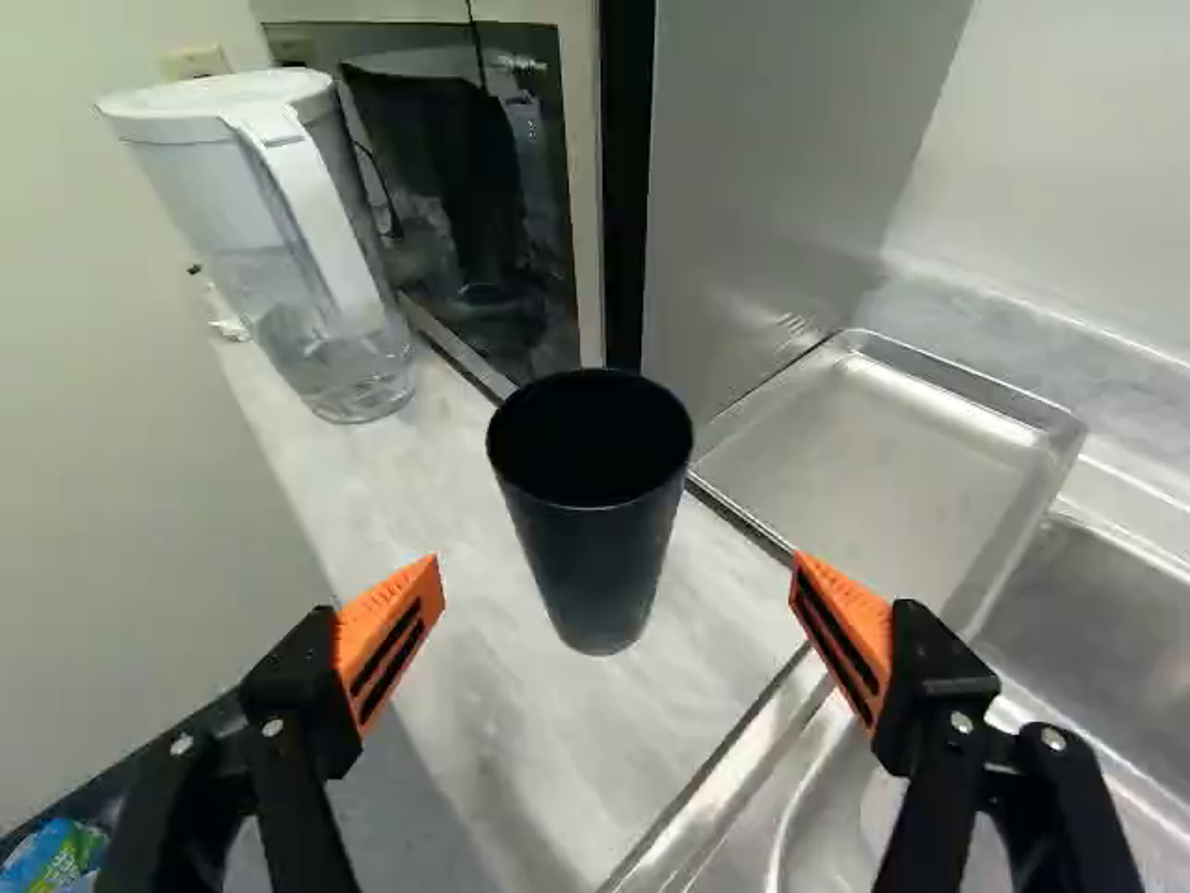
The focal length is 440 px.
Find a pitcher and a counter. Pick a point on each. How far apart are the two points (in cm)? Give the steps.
Pitcher: pixel (279, 233), depth ≈ 29.2 cm
Counter: pixel (437, 492), depth ≈ 38.0 cm
Difference in the image plane ≈ 19.3 cm
Depth difference = 38.0 - 29.2 = 8.8 cm
Straight-line distance = √(difference in the image plane² + depth difference²) = √(19.3² + 8.8²) = 21.2 cm
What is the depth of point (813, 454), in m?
0.399
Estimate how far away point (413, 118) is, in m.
0.282
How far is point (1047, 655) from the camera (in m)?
0.395
